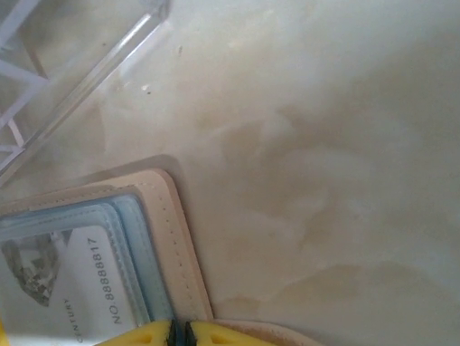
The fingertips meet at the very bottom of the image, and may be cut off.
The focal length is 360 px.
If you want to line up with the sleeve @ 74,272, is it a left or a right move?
Hmm, left.
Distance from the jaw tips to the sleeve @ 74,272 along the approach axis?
1.1 centimetres in the pointing direction.
